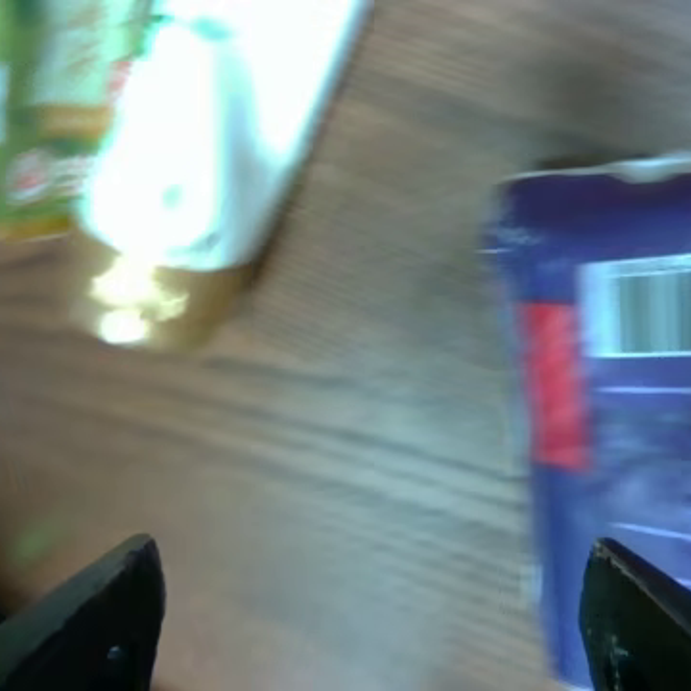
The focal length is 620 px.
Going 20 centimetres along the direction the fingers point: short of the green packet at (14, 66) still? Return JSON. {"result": false}
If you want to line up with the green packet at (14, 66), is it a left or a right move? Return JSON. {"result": "left"}
